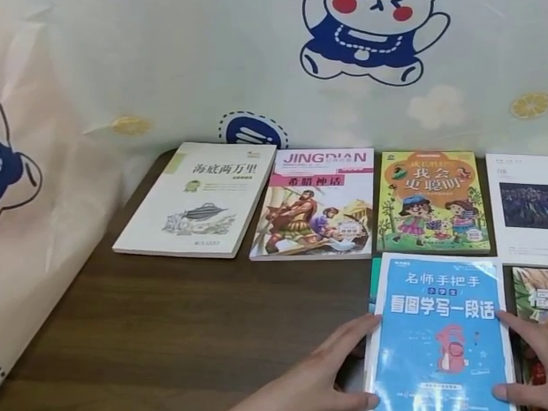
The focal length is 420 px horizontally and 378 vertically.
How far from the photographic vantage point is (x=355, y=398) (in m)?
0.418

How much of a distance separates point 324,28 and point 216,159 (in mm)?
337

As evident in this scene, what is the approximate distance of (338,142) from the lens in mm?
729

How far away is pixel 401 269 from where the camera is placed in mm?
524

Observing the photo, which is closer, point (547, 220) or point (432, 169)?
point (547, 220)

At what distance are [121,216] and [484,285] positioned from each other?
0.560m

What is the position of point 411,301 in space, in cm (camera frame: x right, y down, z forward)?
(16.3, 13.1, 49.1)

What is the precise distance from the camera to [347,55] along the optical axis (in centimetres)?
55.4

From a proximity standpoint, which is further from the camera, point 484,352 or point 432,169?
point 432,169

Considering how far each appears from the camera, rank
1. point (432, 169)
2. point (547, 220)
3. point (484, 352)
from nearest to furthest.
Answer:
point (484, 352) < point (547, 220) < point (432, 169)

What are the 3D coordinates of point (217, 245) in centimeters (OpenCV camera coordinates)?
(-7.4, 6.0, 63.7)

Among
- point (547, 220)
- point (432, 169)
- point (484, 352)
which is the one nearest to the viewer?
point (484, 352)

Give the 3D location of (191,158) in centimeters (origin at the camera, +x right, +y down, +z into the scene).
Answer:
(-13.8, -9.3, 79.8)

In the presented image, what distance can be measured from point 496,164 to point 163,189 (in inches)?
21.97

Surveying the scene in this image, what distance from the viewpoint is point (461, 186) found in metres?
0.621

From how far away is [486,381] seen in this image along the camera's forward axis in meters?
0.413

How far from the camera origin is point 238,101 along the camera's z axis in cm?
71.3

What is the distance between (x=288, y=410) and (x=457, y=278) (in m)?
0.251

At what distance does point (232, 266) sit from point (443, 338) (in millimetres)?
310

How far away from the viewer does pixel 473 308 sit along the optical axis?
18.30 inches

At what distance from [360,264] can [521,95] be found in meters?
0.362

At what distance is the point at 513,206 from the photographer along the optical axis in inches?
22.78
